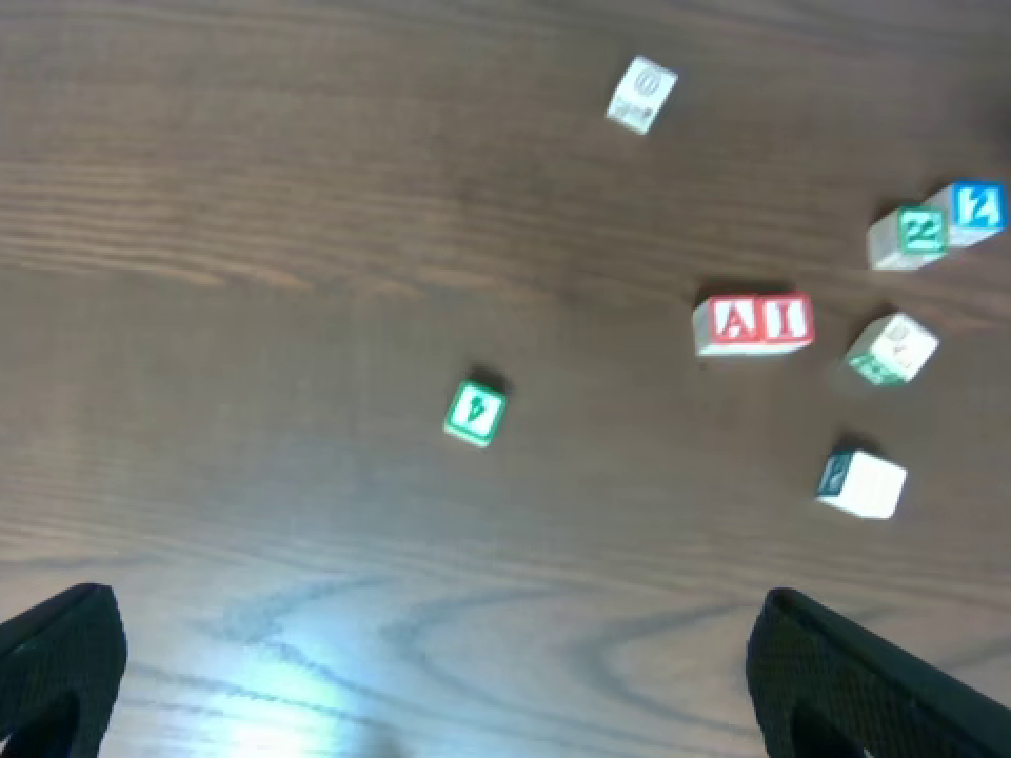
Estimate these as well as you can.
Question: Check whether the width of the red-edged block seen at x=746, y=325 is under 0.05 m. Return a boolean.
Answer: true

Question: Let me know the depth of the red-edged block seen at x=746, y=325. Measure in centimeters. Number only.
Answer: 40.8

